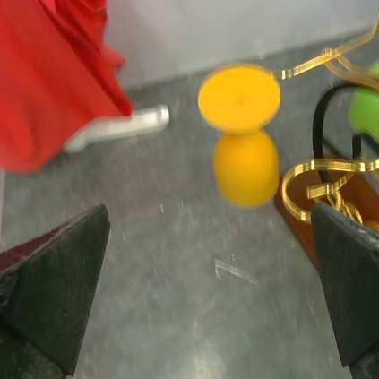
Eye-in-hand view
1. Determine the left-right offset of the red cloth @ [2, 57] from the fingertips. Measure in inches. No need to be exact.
left 10 in
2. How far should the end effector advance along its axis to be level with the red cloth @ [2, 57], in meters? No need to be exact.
0.28 m
